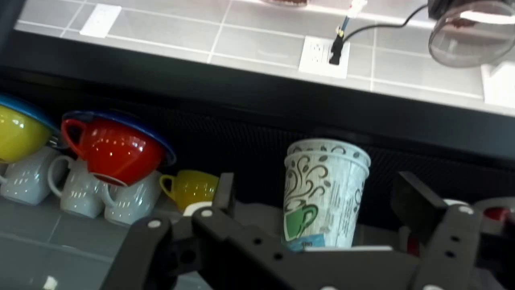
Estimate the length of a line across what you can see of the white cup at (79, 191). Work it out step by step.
Actual size ~ 12.2 cm
Endpoints: (52, 161), (99, 213)
Size in the image = sqrt((99 - 52)**2 + (213 - 161)**2) = 70 px
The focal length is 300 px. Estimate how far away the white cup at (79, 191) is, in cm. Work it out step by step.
Depth = focal length * actual size / size in the image = 300 * 12.2 / 70 = 52.3 cm
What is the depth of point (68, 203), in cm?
49.5
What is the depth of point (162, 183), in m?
0.485
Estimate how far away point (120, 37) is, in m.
0.750
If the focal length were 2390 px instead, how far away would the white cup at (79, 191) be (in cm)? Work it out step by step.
Depth = focal length * actual size / size in the image = 2390 * 12.2 / 70 = 416.5 cm
